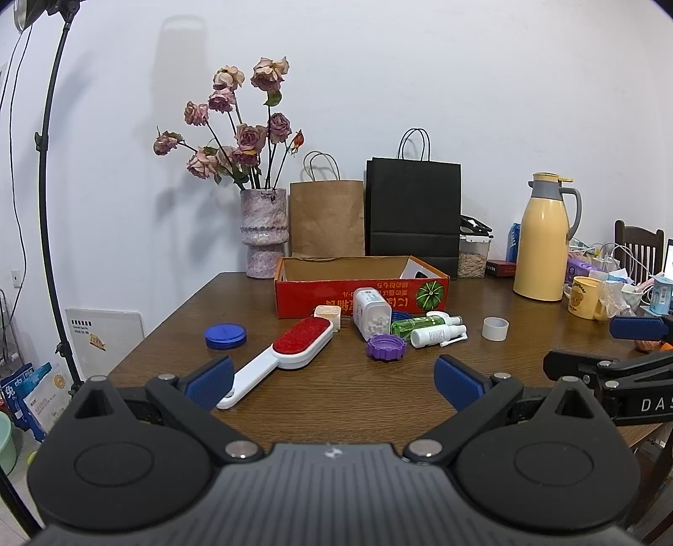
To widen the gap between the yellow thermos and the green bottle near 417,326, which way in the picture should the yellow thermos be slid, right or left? Right
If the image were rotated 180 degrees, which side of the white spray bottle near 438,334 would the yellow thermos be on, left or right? Left
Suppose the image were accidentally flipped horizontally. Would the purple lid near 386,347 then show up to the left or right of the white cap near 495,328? Right
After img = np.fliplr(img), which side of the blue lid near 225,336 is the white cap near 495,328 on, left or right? Left
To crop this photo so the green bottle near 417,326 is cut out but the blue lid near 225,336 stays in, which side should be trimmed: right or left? Right
